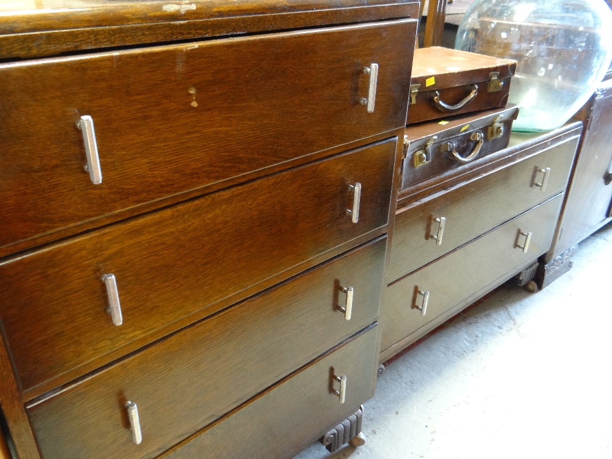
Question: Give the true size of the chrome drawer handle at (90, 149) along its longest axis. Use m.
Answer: 0.10 m

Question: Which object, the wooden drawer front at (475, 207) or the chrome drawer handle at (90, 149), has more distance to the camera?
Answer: the wooden drawer front

